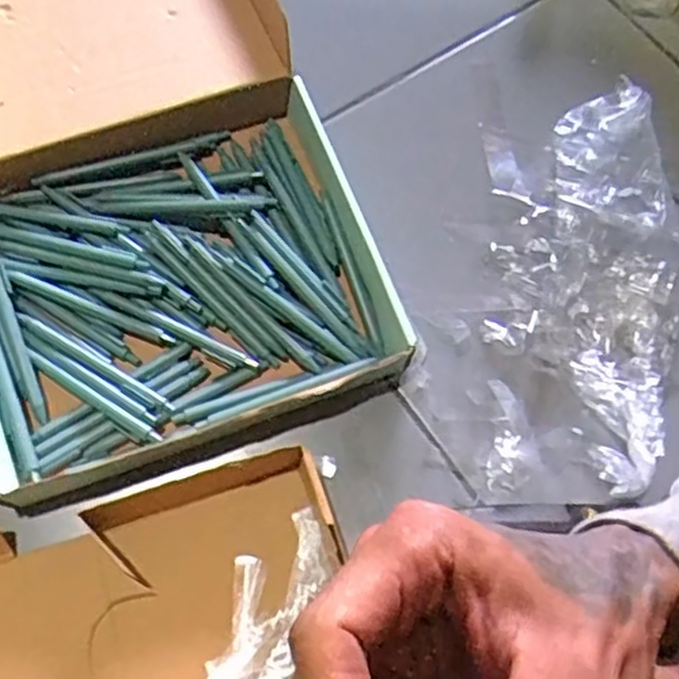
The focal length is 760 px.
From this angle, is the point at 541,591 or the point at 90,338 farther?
the point at 90,338

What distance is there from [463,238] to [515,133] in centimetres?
11.6

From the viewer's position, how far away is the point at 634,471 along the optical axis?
522 millimetres

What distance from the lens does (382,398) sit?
0.569m

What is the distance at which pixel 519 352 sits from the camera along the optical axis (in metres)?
0.578

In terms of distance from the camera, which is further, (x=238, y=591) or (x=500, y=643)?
(x=238, y=591)

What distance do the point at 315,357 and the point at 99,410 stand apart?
15.9cm

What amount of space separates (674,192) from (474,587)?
49.0cm

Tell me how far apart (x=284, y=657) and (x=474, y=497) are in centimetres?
16.7

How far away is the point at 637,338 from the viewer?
0.576 m

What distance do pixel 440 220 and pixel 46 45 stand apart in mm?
359

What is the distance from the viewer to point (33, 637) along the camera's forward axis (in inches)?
19.62

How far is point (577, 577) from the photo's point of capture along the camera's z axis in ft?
0.771

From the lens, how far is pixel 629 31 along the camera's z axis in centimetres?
68.6

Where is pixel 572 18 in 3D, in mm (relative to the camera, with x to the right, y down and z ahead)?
(214, -296, 693)

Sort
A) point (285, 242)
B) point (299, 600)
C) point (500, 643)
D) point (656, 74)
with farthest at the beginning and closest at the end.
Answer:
point (656, 74) → point (285, 242) → point (299, 600) → point (500, 643)

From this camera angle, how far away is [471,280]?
0.592 m

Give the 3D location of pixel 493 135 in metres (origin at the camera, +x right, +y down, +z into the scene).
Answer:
(0.131, -0.175, 0.644)

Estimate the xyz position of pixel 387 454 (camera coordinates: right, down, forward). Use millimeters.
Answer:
(34, 82, 556)

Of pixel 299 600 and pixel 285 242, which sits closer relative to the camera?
pixel 299 600

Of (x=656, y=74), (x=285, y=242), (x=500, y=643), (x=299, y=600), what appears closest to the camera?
(x=500, y=643)

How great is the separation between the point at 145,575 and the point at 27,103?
14.68 inches

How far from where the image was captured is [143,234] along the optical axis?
57.0 centimetres
